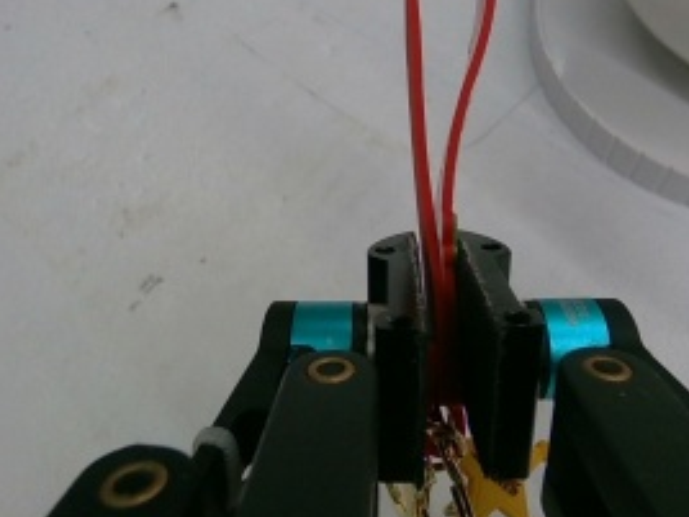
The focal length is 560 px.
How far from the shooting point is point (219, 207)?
0.712 ft

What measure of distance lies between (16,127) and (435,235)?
0.740ft

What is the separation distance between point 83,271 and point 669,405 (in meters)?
0.206

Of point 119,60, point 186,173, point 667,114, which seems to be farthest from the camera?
point 119,60

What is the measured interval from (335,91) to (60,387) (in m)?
0.151

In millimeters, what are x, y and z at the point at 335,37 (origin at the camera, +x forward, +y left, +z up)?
(244, 4, 96)

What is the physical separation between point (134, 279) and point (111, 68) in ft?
0.367

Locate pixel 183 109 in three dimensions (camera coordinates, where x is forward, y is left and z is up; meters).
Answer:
(0.242, 0.068, 0.064)

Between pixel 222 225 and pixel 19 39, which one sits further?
pixel 19 39

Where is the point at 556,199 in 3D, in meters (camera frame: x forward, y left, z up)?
(0.193, -0.075, 0.021)

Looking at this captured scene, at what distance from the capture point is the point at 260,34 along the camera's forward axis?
0.828 feet

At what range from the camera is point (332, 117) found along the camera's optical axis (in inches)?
8.88

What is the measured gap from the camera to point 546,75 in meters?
0.209

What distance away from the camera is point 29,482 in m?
0.185

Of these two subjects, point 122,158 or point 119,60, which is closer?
point 122,158

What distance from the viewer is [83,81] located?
0.261 metres

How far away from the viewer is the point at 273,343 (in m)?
0.086

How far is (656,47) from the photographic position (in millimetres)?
197

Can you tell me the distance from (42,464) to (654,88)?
0.798ft

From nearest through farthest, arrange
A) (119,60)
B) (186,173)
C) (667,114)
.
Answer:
(667,114), (186,173), (119,60)

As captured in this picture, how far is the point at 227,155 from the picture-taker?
227 mm

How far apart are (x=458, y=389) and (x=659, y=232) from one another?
12.2 centimetres
